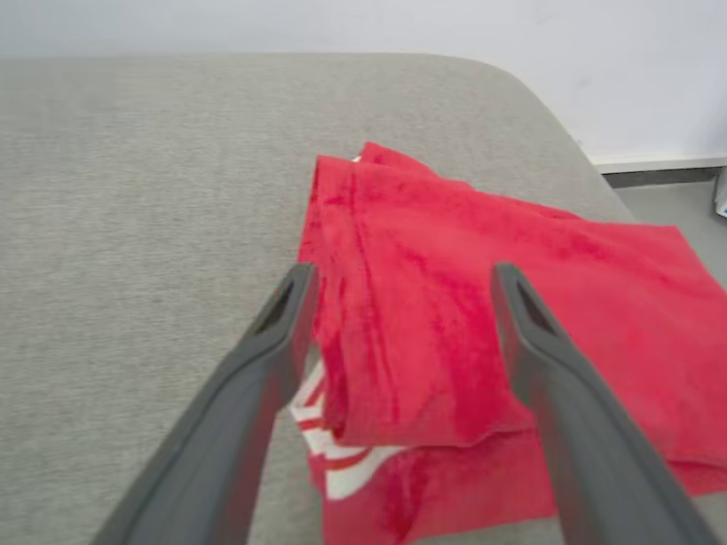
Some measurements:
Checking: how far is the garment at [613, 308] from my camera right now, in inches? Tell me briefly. Roughly 7 in from the viewpoint.
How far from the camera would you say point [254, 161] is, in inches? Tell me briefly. Looks like 10 in.
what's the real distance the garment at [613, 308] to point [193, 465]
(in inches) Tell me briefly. Close to 7 in.
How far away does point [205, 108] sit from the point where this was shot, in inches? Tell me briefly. Somewhere near 12 in.
